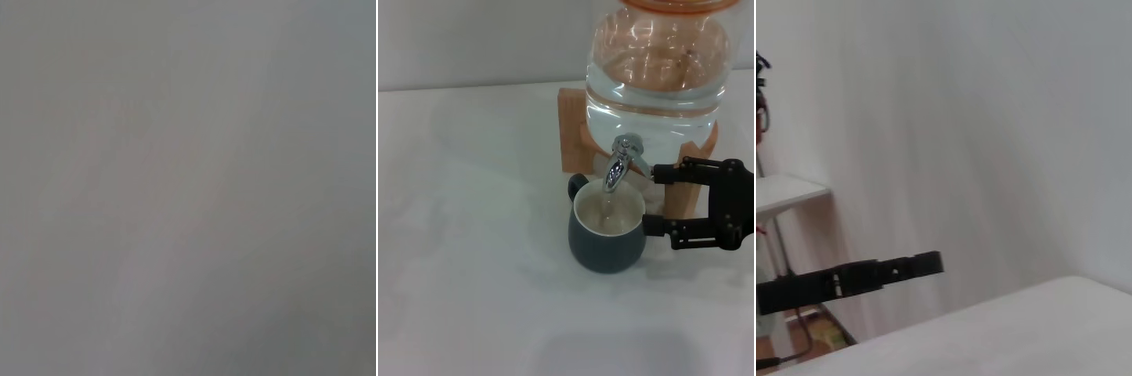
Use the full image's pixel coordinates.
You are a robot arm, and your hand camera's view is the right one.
- How far from the camera would you say point (880, 242) is?
- roughly 6 feet
- How far from the camera would you say point (1086, 129) is?
- roughly 3 feet
- How far from the camera would you say point (929, 5) is?
- roughly 4 feet
- How far from the camera would you say point (818, 97) is?
- roughly 6 feet
- How far from the camera would you say point (1022, 79) is?
- roughly 3 feet
